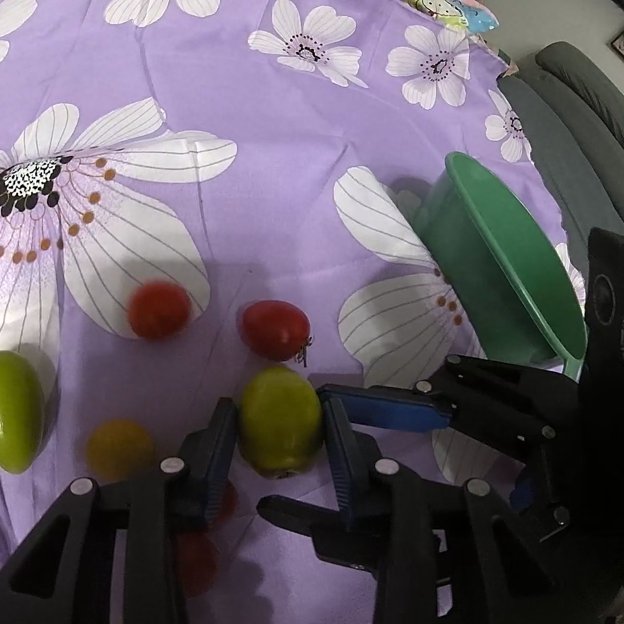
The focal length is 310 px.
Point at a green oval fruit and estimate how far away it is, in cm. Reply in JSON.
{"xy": [281, 421], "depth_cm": 10.4}
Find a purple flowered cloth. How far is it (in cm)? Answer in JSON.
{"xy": [283, 152], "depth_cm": 17.3}
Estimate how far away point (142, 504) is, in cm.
6.0
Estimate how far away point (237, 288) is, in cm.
15.3
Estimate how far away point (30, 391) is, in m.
0.080
